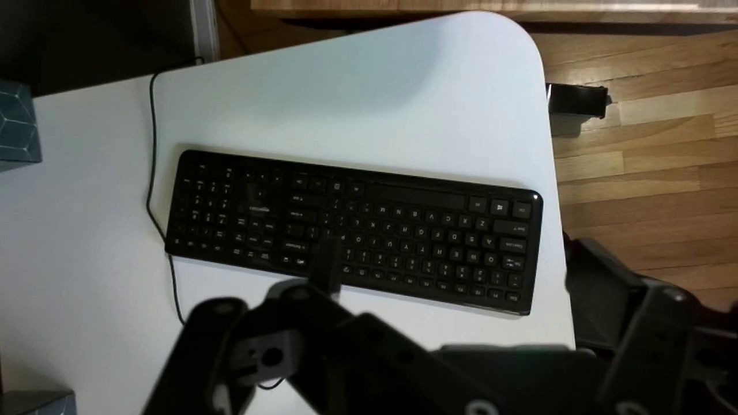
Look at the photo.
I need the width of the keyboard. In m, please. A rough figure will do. 0.14 m.
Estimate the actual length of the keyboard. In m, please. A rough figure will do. 0.45 m.
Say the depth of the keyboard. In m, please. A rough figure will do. 0.48 m.
